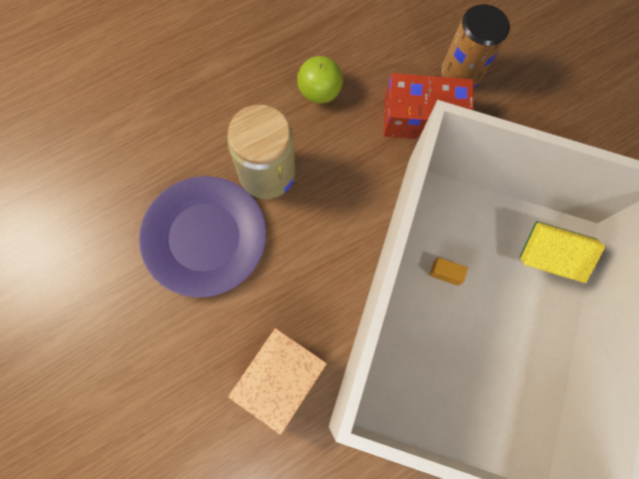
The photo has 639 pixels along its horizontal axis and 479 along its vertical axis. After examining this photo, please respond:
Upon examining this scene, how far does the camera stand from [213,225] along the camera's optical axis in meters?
0.736

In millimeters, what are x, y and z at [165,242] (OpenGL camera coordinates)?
(-218, -5, -725)

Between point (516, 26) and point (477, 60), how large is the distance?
0.592ft

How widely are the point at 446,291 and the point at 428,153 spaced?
0.726 feet

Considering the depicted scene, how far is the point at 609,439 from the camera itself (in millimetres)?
562

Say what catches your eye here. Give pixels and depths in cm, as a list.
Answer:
- can (476,43): 69.5 cm
- box (278,380): 61.9 cm
- sponge (561,251): 66.8 cm
- block (448,271): 69.7 cm

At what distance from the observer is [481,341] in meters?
0.703

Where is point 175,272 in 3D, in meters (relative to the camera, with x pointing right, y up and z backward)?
(-0.199, -0.046, -0.710)

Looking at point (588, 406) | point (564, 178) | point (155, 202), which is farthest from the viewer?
point (155, 202)

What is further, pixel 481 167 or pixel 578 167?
pixel 481 167

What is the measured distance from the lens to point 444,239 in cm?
74.0

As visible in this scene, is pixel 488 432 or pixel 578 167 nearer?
pixel 578 167

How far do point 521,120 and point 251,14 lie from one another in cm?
46.4

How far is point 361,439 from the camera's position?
509 millimetres

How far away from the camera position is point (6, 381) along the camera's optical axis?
0.676 m

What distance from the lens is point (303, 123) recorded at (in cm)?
78.6

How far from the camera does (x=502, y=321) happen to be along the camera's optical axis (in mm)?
711

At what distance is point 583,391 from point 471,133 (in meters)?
0.353
